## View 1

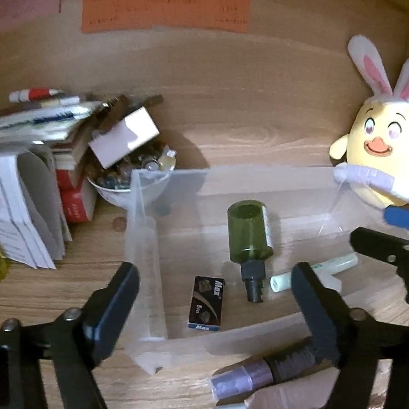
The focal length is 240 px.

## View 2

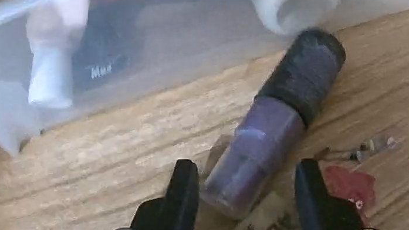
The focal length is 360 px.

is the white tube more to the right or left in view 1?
right

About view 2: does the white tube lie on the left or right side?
left

